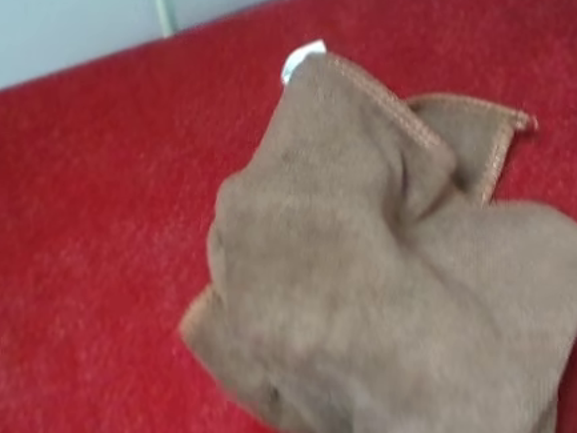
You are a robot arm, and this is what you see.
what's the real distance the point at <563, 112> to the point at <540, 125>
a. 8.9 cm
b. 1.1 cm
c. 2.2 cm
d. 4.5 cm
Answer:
b
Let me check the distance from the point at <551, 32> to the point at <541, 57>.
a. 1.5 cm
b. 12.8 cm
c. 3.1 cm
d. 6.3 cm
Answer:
a
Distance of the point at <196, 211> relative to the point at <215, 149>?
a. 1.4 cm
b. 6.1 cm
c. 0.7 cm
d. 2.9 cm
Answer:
d
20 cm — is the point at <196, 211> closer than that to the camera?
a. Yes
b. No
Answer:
b
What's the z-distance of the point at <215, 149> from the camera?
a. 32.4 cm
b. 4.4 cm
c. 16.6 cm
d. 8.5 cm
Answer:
a
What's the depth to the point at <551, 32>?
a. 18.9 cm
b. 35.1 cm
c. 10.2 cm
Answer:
b
